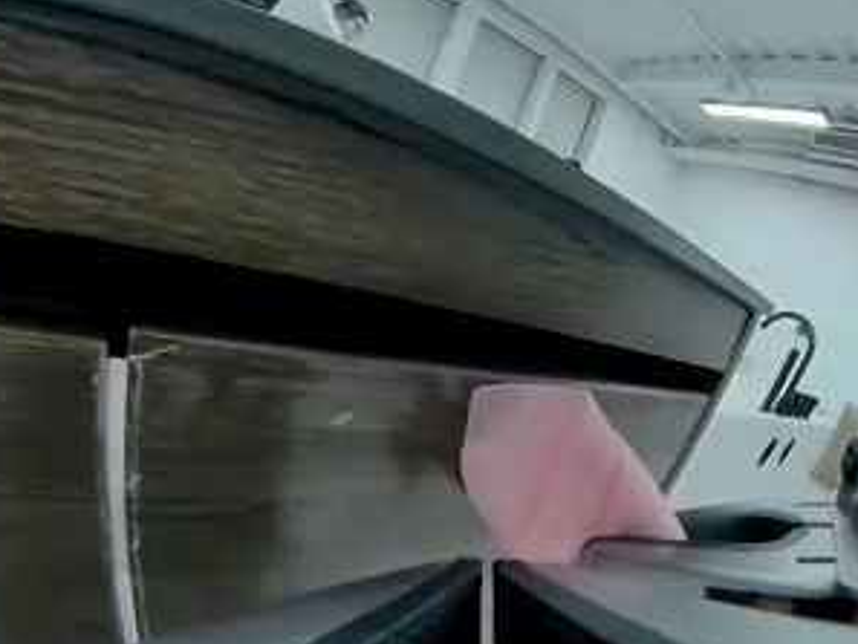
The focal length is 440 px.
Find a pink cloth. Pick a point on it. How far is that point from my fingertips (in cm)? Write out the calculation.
Where the fingertips would meet: pixel (506, 556), depth ≈ 11.0 cm
Pink cloth: pixel (550, 477), depth ≈ 18.6 cm
Ahead = object depth - fingertip depth = 18.6 - 11.0 = 7.6 cm
Right of the fingertips ≈ 2.4 cm
Down from the fingertips ≈ 0.0 cm
Straight-line distance = √(ahead² + right² + down²) = √(7.6² + 2.4² + 0.0²) = 8.0 cm
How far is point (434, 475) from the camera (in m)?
0.196
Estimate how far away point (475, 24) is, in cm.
329.4
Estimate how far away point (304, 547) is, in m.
0.172
